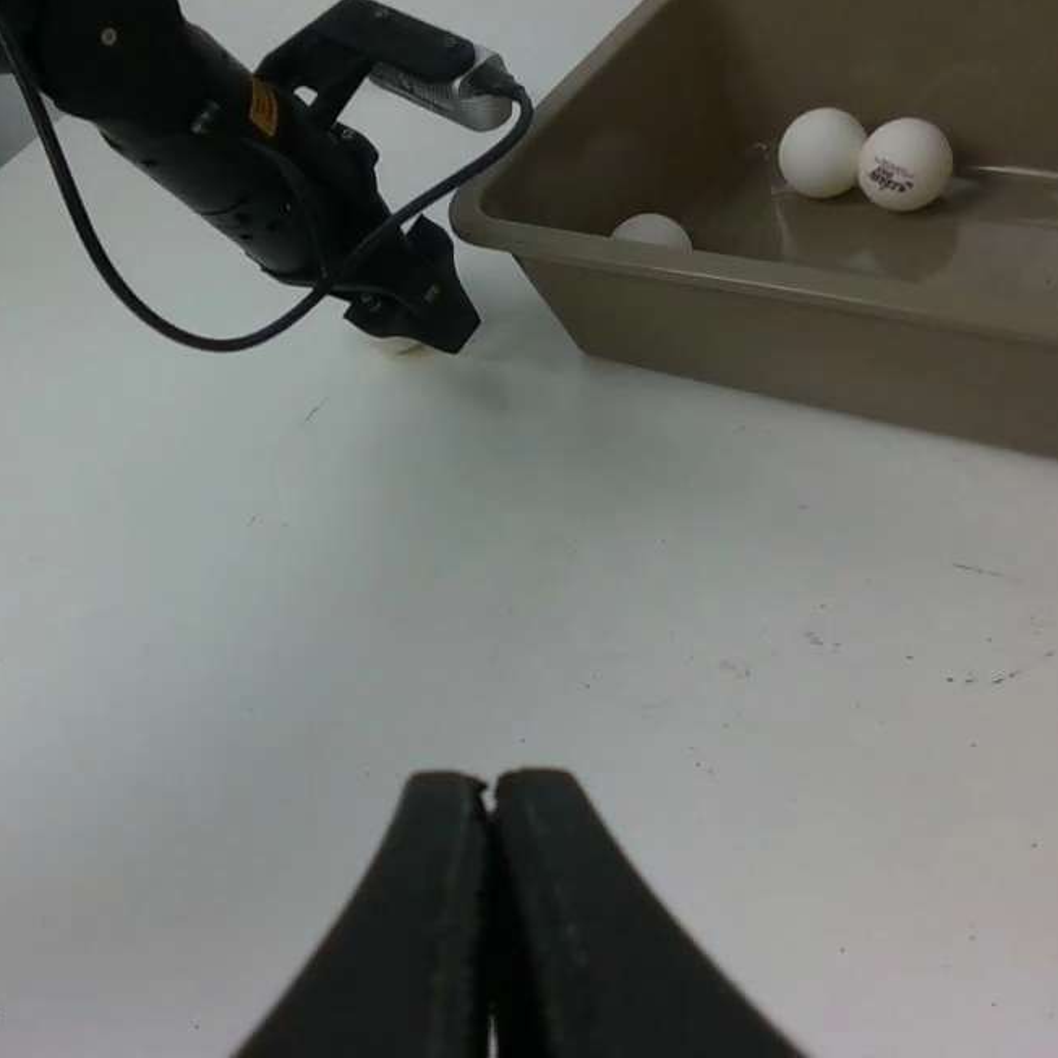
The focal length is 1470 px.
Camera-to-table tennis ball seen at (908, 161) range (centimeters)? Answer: 64.8 cm
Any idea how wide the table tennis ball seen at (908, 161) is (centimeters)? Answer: 4.0 cm
